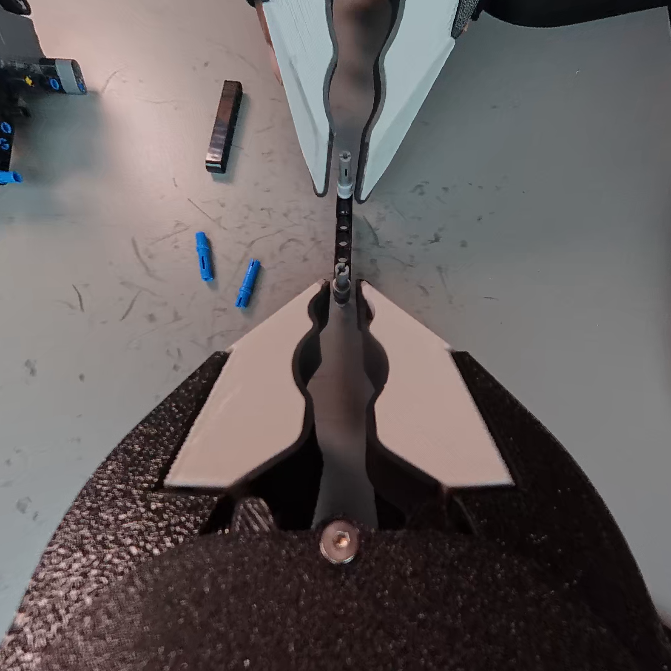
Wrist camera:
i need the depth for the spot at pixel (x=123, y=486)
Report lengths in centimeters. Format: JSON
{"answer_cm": 6.6}
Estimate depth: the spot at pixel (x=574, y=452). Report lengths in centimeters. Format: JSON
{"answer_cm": 14.6}
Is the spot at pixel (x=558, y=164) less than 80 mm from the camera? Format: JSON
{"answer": false}
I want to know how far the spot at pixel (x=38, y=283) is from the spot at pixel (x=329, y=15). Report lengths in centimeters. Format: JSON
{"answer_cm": 17.0}
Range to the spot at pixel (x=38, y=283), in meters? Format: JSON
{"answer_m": 0.167}
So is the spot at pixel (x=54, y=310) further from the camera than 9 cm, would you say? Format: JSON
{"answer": true}
